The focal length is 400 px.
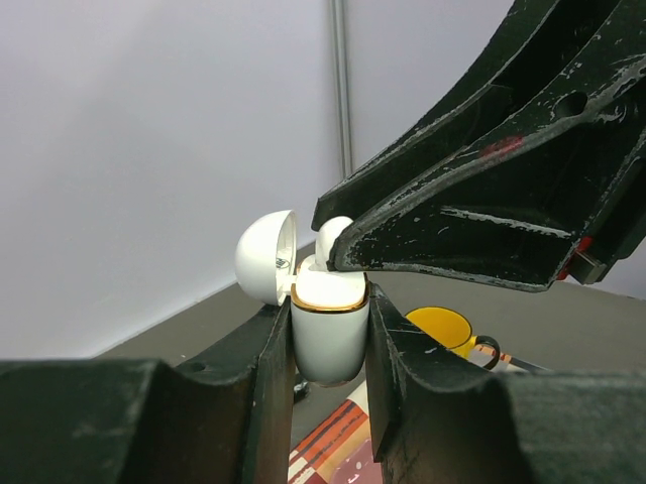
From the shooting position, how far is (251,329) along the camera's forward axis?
0.323 feet

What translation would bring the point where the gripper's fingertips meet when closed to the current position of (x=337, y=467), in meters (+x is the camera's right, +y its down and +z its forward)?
(0.009, 0.221, 0.269)

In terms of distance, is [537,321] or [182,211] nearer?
[537,321]

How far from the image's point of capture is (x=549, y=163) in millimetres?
128

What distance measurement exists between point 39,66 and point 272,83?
1.354 feet

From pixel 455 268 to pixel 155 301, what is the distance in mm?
705

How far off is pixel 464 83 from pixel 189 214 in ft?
2.245

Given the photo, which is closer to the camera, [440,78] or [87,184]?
[87,184]

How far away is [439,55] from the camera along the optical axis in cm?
79.0

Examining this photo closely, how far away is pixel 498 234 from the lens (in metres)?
0.141

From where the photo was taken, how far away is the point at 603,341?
569mm

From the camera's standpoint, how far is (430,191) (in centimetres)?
12.1

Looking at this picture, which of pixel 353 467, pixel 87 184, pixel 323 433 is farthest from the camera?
pixel 87 184

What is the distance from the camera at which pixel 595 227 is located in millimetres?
137

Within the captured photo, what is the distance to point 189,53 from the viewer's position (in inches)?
26.67

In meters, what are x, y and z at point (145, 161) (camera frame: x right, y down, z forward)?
(-0.309, -0.137, 0.664)

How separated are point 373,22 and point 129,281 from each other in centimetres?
73.2

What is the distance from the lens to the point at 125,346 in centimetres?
65.3

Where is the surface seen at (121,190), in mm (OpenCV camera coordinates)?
(-340, -87, 644)

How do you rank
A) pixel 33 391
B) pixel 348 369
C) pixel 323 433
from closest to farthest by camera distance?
pixel 33 391 → pixel 348 369 → pixel 323 433

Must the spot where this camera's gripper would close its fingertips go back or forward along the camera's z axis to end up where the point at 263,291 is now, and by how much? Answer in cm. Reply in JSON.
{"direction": "back", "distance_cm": 3.5}

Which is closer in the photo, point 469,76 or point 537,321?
point 469,76

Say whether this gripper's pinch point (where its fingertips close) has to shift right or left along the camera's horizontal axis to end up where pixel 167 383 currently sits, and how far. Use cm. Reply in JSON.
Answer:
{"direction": "left", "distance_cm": 1.6}

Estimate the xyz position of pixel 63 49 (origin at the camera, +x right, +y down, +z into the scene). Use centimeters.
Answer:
(-37.0, -26.9, 54.3)

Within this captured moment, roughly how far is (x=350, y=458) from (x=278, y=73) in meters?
0.730

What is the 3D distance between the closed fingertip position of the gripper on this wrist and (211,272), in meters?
0.707
